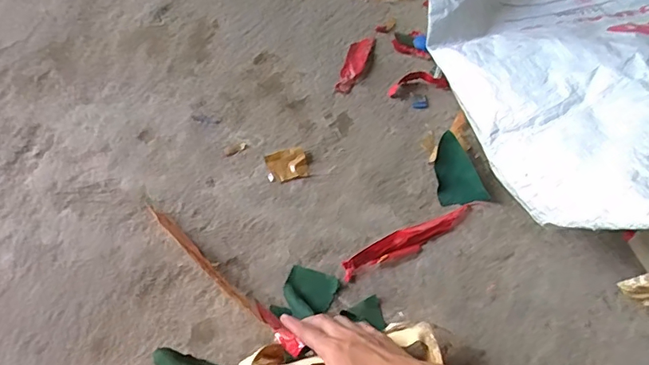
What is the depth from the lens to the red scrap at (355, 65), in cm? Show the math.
Edges: (367, 37), (346, 93)
Physical span parallel to the image plane ≈ 8.3 cm
Span in the image = √((367 − 346)² + (93 − 37)²) = 60 px
Focal length ≈ 490 px
Distance from the camera = focal length × physical span ÷ span in the image = 490 × 8.3 ÷ 60 = 67.8 cm
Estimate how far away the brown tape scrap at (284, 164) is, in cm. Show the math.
Edges: (267, 169), (309, 159)
Physical span parallel to the image plane ≈ 5.4 cm
Span in the image = √((309 − 267)² + (169 − 159)²) = 43 px
Distance from the camera = focal length × physical span ÷ span in the image = 490 × 5.4 ÷ 43 = 61.5 cm
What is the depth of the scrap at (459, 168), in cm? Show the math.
Edges: (447, 130), (484, 201)
Physical span parallel to the image plane ≈ 9.8 cm
Span in the image = √((484 − 447)² + (201 − 130)²) = 80 px
Distance from the camera = focal length × physical span ÷ span in the image = 490 × 9.8 ÷ 80 = 60.0 cm
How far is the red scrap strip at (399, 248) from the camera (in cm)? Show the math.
Edges: (342, 265), (470, 209)
Physical span parallel to the image plane ≈ 16.0 cm
Span in the image = √((470 − 342)² + (265 − 209)²) = 140 px
Distance from the camera = focal length × physical span ÷ span in the image = 490 × 16.0 ÷ 140 = 56.0 cm
